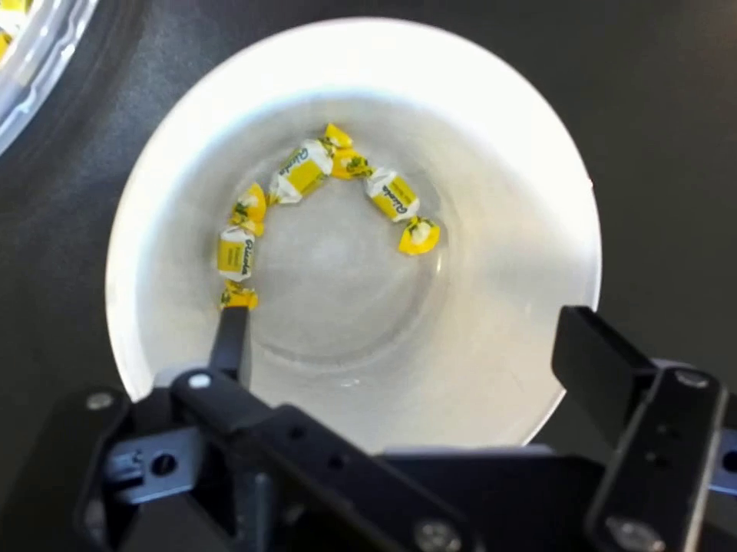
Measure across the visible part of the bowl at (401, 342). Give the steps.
True size ~ 15.8 cm
Opposite edges: (129, 180), (599, 281)
Apparent size = sqrt((599 - 129)**2 + (281 - 180)**2) = 481 px
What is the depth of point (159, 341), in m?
0.19
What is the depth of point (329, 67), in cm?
18.3
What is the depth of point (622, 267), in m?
0.28
